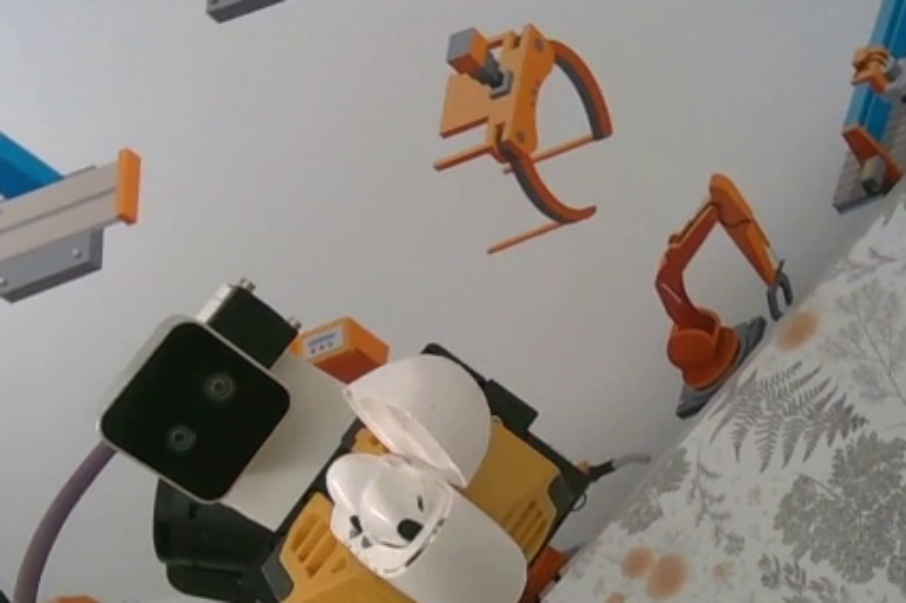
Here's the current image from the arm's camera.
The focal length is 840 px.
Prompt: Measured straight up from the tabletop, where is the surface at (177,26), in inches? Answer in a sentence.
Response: Its height is 20.3 inches.

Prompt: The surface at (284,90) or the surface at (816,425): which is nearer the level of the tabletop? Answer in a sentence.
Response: It's the surface at (816,425).

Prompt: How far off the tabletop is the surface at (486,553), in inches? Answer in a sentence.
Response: It's 14.8 inches up.

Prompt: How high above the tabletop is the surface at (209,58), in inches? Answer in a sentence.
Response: It's 19.2 inches up.

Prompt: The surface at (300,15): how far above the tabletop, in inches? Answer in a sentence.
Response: Its height is 17.9 inches.

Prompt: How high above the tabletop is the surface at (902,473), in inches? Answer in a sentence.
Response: It's 0.0 inches up.

